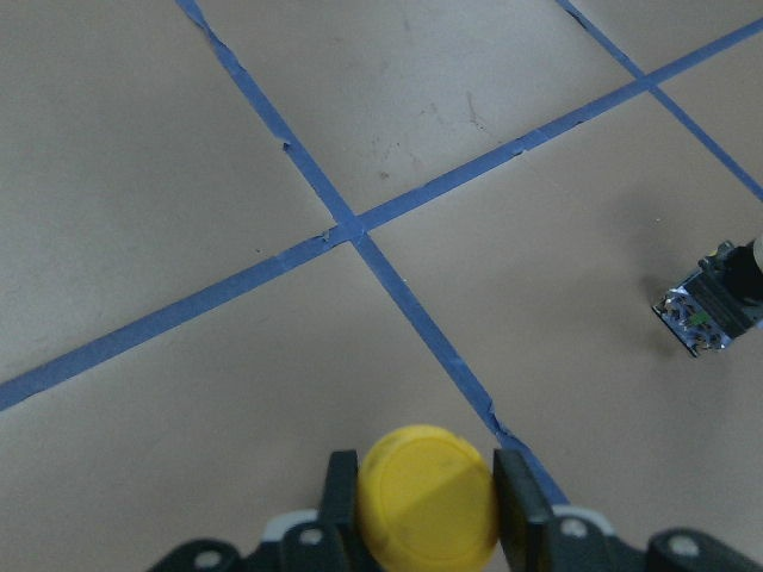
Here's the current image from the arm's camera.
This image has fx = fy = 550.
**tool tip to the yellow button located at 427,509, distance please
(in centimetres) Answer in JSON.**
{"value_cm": 2.2}

